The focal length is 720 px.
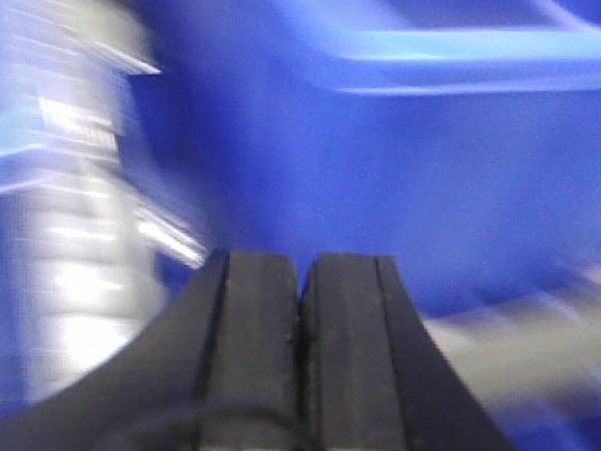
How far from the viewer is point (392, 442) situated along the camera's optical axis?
8.0 cm

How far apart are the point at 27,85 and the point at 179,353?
15.0cm

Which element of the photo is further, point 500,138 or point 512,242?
point 512,242

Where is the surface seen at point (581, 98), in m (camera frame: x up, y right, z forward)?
(0.052, 0.116, 0.298)

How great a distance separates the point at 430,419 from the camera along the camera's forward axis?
0.276 ft

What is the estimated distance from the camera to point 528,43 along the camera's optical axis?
27.3 cm

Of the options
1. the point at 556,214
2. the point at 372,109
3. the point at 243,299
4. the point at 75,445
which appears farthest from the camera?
the point at 556,214

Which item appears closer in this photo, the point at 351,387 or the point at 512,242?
the point at 351,387

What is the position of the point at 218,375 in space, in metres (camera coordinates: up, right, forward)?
(-0.018, -0.010, 0.090)

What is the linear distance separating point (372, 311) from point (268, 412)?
27mm

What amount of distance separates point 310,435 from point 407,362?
0.062 ft

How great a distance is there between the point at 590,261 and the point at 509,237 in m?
0.077

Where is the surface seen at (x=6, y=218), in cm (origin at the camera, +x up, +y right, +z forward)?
(0.2, -8.6, 21.1)

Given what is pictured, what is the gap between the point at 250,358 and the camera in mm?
94

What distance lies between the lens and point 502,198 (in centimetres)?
34.2

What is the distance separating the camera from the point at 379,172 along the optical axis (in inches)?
11.47

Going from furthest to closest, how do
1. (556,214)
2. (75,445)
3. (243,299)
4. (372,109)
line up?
(556,214) > (372,109) > (243,299) > (75,445)

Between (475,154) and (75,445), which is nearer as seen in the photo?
(75,445)

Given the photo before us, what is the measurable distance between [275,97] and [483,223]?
0.122 meters

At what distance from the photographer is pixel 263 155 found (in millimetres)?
336

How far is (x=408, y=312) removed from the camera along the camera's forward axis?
0.107 metres

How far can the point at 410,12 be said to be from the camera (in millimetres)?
668
